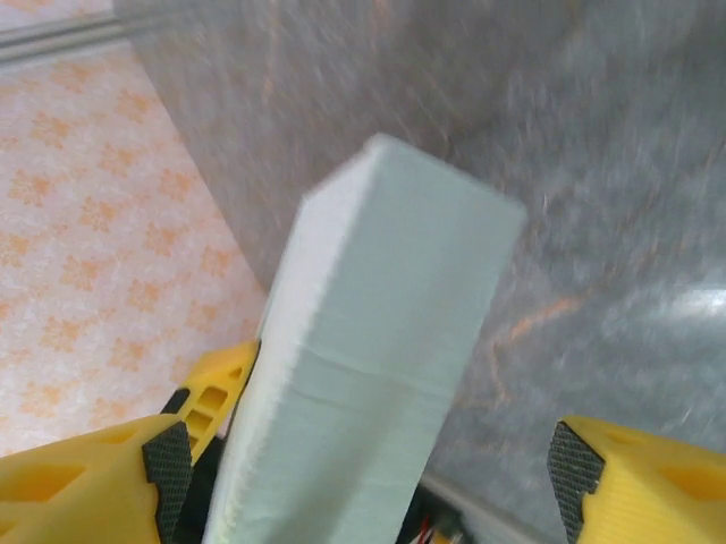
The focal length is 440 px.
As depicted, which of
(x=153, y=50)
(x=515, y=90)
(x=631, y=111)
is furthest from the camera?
(x=153, y=50)

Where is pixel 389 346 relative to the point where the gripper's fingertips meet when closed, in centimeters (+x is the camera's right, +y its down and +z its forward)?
(0.5, -1.7, 0.8)

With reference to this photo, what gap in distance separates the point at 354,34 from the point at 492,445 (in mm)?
282

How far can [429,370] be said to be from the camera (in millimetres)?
106

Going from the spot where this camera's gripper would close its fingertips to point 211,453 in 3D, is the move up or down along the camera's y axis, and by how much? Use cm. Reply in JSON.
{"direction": "down", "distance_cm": 6.6}

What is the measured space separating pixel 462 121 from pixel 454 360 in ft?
0.424

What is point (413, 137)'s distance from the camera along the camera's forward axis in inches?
9.14

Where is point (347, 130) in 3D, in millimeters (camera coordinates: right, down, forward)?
(-13, -87, 281)

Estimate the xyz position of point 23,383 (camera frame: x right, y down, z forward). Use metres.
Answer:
(-0.488, 0.163, 0.622)

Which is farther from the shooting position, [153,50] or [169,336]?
[169,336]

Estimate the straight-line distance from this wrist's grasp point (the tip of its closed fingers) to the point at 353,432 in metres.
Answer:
0.012

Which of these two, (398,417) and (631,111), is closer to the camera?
(398,417)

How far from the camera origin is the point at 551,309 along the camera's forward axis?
20.8 centimetres

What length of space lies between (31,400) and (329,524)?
2.315 feet

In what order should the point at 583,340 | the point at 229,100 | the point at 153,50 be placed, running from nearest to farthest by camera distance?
the point at 583,340 < the point at 229,100 < the point at 153,50

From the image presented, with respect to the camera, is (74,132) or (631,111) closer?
(631,111)

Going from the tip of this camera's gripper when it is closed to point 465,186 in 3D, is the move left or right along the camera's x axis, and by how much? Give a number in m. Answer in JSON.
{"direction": "right", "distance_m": 0.022}

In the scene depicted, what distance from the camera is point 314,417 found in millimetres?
101

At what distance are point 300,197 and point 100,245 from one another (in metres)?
0.451

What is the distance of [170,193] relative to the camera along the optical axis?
72.6 centimetres

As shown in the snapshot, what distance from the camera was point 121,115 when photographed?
0.705 meters

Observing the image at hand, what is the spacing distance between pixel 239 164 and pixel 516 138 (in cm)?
38.1

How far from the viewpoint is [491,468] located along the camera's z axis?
0.337m

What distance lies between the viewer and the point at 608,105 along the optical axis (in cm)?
14.4

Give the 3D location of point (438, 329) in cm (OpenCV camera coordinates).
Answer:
(1.7, 1.4, 10.4)

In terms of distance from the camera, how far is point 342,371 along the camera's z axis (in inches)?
3.93

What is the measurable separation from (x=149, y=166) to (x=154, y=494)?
0.740 meters
